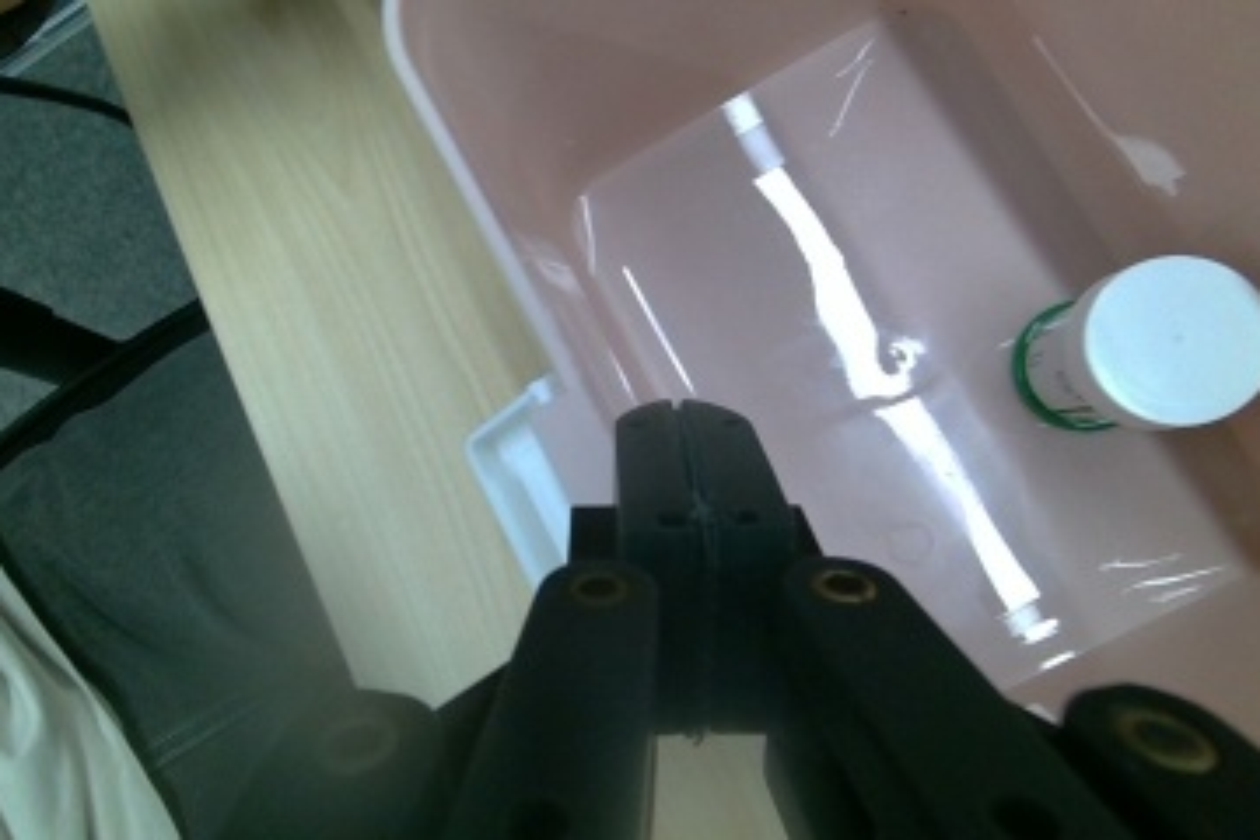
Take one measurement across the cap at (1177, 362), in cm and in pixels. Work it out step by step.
Actual span ≈ 3.9 cm
Opposite edges: (1177, 257), (1177, 425)
Apparent span = 425 - 257 = 168 px
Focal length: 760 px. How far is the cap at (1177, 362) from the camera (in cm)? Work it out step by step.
Depth = focal length × actual span / apparent span = 760 × 3.9 / 168 = 17.6 cm
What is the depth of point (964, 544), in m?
0.23
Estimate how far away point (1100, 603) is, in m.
0.23
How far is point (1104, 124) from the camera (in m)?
0.23
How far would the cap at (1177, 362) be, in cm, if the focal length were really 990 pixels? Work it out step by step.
Depth = focal length × actual span / apparent span = 990 × 3.9 / 168 = 23.0 cm
